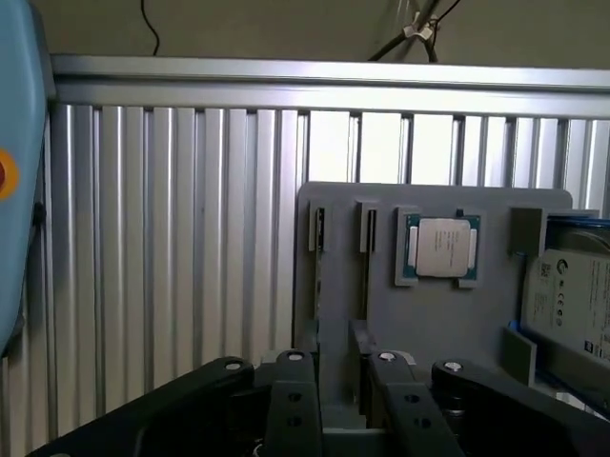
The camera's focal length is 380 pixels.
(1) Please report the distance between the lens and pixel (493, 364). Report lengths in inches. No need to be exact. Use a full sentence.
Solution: The range from the camera to pixel (493, 364) is 11 inches.
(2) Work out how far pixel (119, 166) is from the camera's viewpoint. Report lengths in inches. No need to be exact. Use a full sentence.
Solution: Pixel (119, 166) is at a depth of 12 inches.
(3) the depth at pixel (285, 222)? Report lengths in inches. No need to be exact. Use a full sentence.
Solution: Pixel (285, 222) is at a depth of 12 inches.
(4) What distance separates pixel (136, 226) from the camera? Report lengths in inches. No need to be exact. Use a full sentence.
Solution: Pixel (136, 226) sits 12 inches from the camera.
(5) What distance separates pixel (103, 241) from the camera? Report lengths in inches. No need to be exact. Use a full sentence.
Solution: The estimated depth of pixel (103, 241) from the camera is 12 inches.
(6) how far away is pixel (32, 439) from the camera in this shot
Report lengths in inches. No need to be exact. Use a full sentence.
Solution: The distance between the lens and pixel (32, 439) is 12 inches.
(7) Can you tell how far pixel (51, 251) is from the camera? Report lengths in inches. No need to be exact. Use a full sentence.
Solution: The image puts pixel (51, 251) at a depth of 12 inches.
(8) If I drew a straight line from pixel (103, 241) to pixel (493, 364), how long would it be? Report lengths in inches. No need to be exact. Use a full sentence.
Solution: As the crow flies, pixel (103, 241) to pixel (493, 364) is 13 inches.
